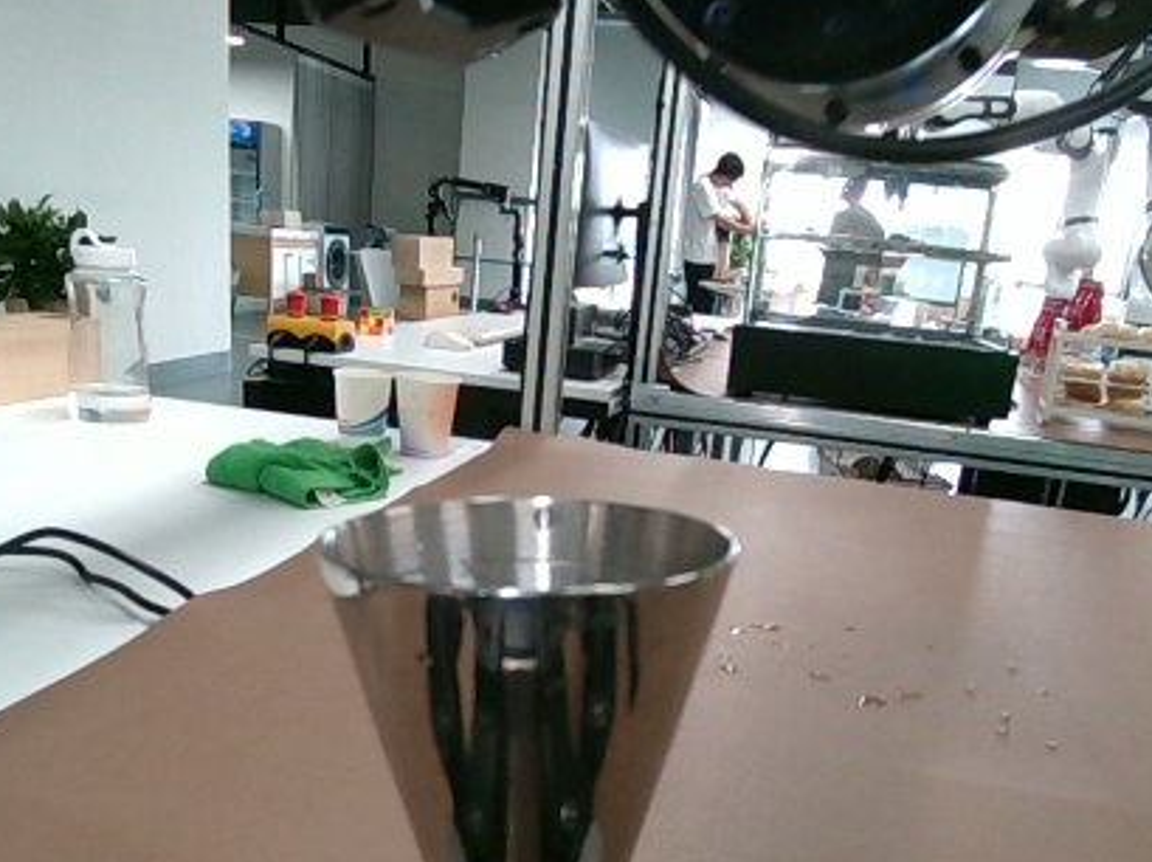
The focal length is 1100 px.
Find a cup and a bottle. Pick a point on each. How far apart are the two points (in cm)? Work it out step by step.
Cup: at (429, 398), depth ~ 123.5 cm
Bottle: at (108, 350), depth ~ 126.2 cm
Gap across the image ~ 38.3 cm
Depth gap = 126.2 - 123.5 = 2.7 cm
Total distance = sqrt(gap across the image**2 + depth gap**2) = sqrt(38.3**2 + 2.7**2) = 38.4 cm
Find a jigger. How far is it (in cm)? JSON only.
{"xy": [528, 632], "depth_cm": 11.9}
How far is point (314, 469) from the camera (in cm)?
102.3
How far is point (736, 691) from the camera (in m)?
0.645
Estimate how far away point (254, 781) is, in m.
0.487
